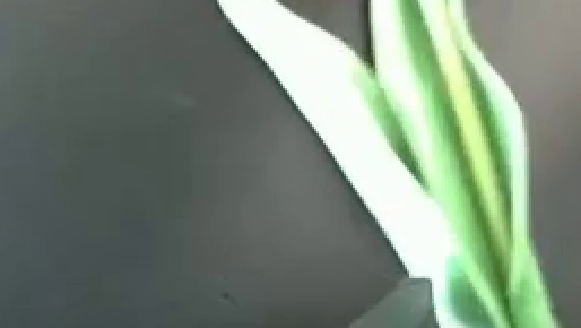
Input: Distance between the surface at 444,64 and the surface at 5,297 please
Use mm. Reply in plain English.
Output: Straight line: 69 mm.
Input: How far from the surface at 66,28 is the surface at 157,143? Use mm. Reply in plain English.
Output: roughly 24 mm
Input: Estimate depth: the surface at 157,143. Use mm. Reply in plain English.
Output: Roughly 112 mm from the viewpoint.
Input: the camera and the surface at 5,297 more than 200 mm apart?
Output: No.
